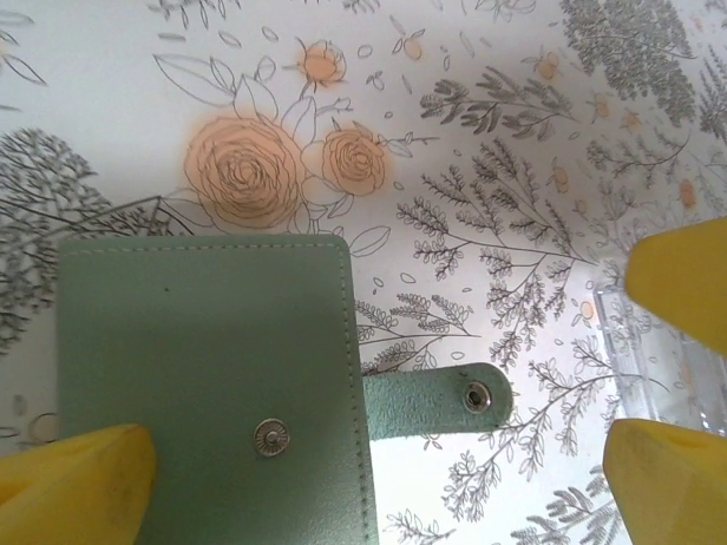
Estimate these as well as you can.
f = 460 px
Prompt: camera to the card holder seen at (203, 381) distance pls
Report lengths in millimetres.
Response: 113

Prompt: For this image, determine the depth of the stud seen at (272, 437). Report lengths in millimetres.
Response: 116

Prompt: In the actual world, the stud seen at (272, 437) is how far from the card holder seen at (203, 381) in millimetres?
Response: 22

